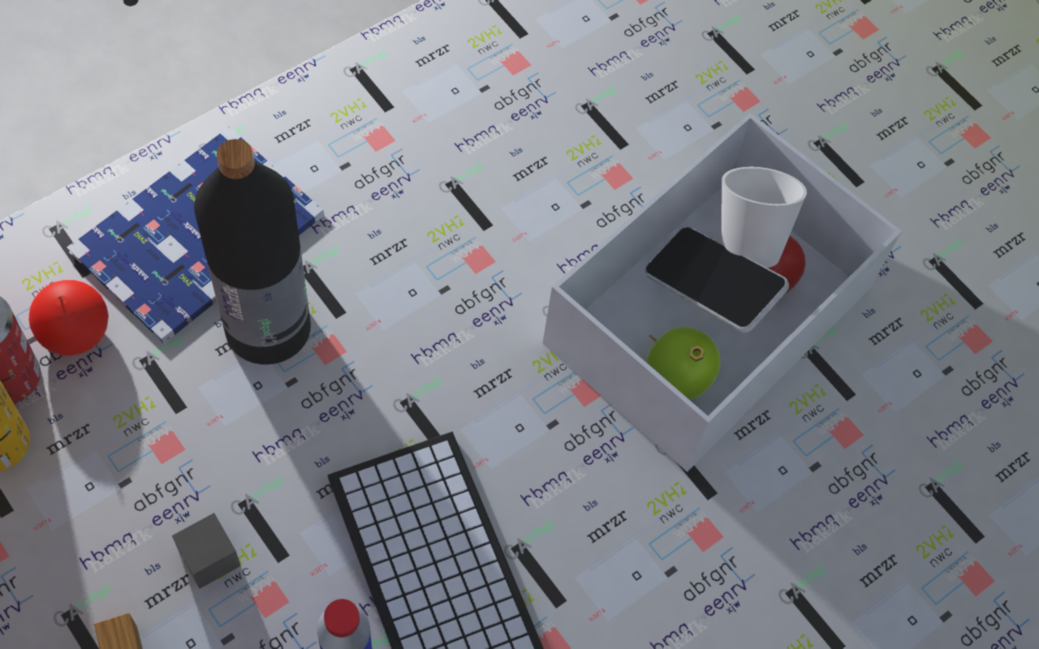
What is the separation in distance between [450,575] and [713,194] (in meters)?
0.526

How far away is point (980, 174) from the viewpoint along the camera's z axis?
164.0cm

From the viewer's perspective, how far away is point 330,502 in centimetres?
140.7

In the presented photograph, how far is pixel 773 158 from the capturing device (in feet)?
4.997

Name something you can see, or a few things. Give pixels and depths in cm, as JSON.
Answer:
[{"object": "block", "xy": [206, 550], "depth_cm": 133.2}, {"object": "cup", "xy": [759, 221], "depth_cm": 141.2}]

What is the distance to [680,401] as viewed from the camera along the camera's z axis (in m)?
1.355

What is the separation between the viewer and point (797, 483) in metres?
1.448

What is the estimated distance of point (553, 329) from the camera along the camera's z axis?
1.460 metres

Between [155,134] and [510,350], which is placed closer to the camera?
[510,350]

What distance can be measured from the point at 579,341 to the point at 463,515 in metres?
0.205

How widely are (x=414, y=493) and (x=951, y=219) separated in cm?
67.7

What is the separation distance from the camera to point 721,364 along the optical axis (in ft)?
4.927

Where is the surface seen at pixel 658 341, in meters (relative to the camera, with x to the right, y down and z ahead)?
(0.139, 0.017, 1.444)

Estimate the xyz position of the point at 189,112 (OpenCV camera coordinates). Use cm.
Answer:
(-59.1, -38.0, 259.9)

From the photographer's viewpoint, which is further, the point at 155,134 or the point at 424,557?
the point at 155,134

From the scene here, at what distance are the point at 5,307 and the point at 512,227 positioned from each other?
1.727ft

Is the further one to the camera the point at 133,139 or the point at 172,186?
the point at 133,139

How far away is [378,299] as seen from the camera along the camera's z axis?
1.515 m
